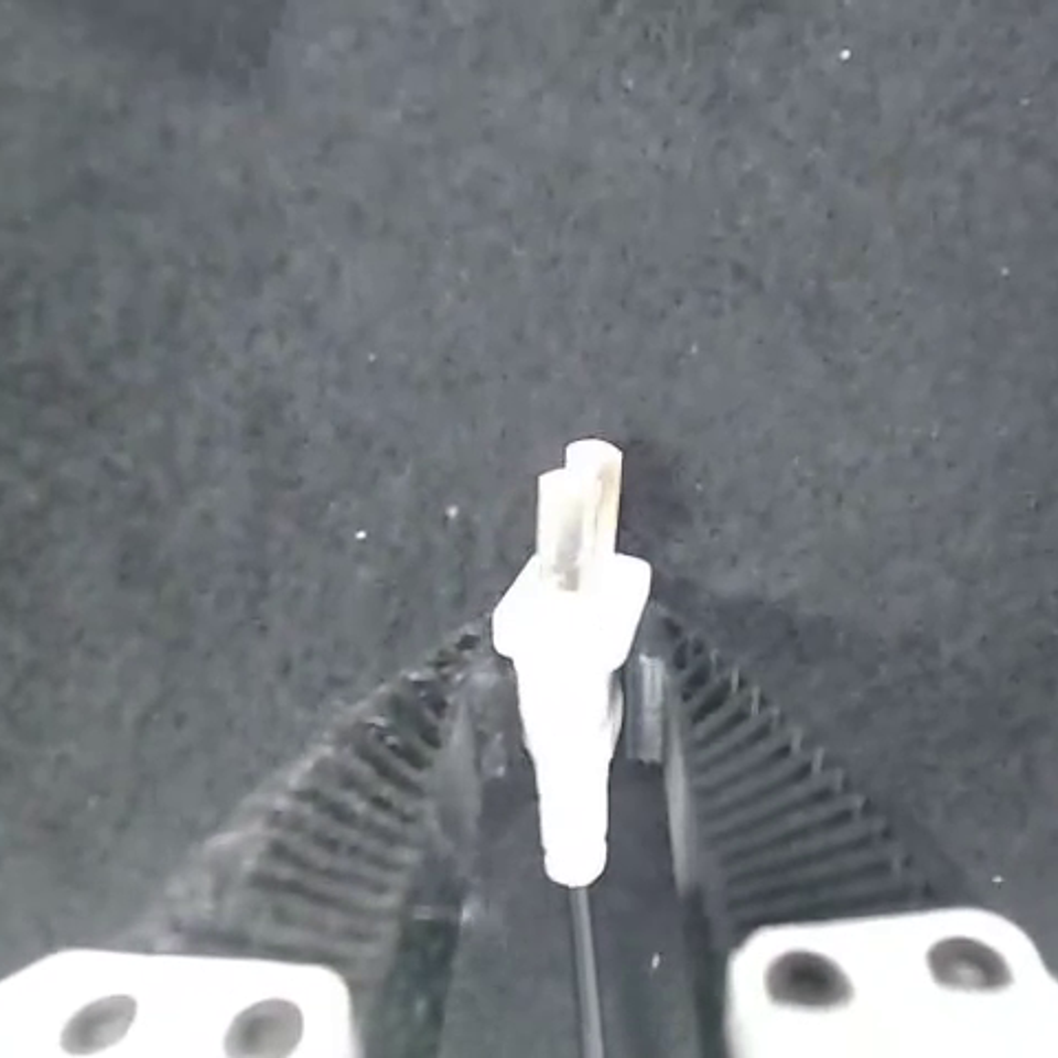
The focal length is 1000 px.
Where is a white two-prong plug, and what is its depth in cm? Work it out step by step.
Location: (571, 664)
Edges: (493, 648), (620, 669)
Apparent size = √((620 − 493)² + (669 − 648)²) = 129 px
Real size ≈ 1.5 cm
Depth = focal length × real size / apparent size = 1000 × 1.5 / 129 = 11.6 cm
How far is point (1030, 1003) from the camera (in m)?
0.071
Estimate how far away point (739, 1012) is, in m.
0.072
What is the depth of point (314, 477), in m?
0.117
